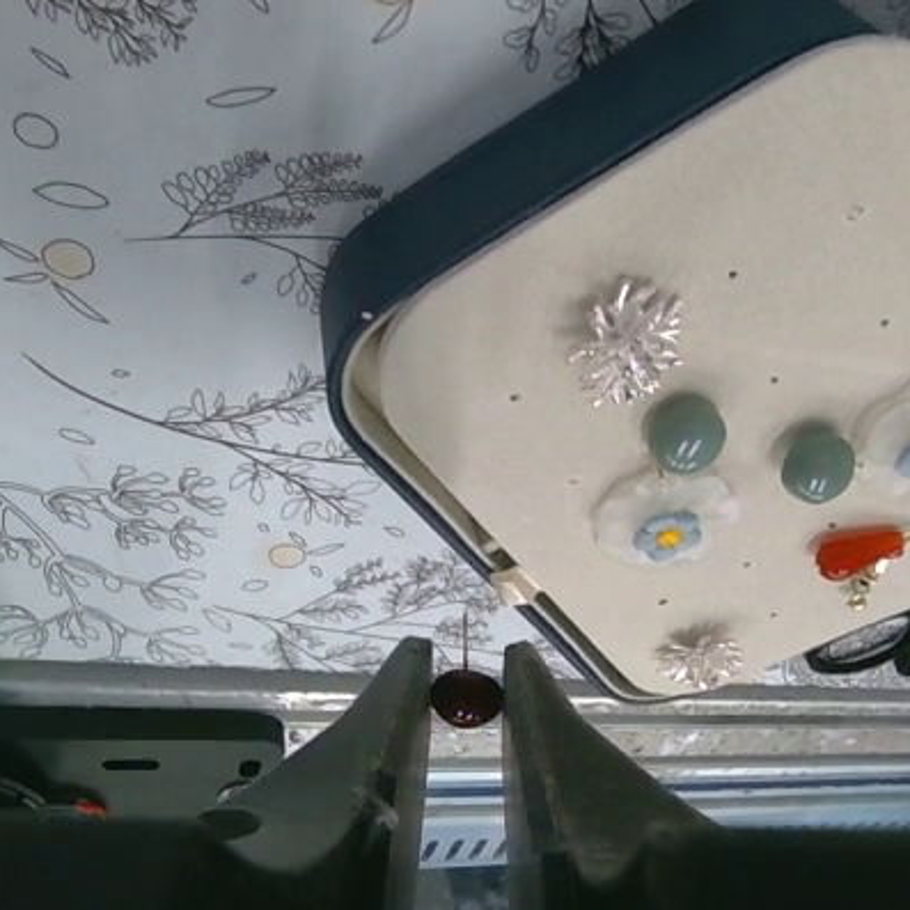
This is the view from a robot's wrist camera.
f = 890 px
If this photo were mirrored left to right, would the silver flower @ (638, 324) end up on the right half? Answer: no
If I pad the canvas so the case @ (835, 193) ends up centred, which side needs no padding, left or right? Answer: left
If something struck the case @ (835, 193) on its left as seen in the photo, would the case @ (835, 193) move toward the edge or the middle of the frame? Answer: the edge
